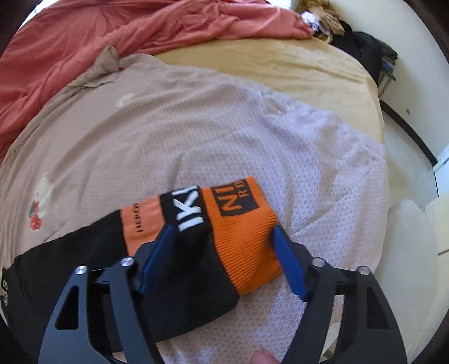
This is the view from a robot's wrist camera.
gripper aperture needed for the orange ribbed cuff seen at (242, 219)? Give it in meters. About 0.04 meters, judging by the image.
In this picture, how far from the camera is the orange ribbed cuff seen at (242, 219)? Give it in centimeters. The orange ribbed cuff seen at (242, 219) sits about 12 centimeters away.
